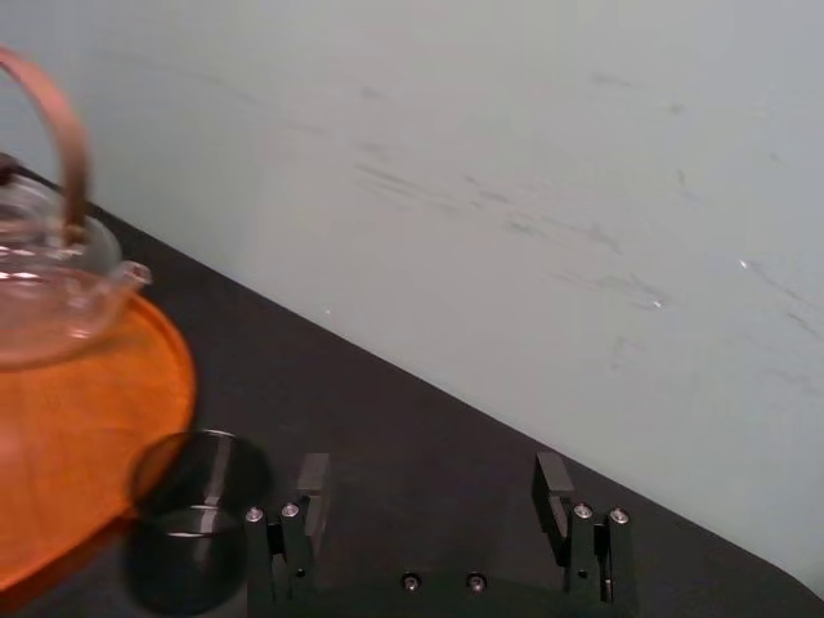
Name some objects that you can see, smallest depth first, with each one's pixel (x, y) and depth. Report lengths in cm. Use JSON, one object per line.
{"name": "dark glass cup", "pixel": [192, 493], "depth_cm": 28.1}
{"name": "round wooden tray", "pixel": [72, 431], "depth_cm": 30.3}
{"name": "clear glass teapot", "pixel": [65, 282], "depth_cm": 32.4}

